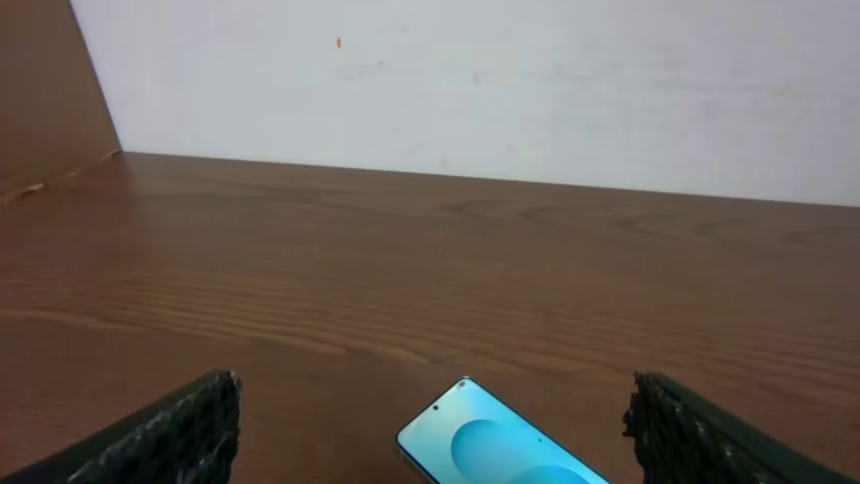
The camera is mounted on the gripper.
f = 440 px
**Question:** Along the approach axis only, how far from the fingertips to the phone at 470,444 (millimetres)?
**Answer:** 107

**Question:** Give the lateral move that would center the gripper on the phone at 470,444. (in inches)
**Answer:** right 1

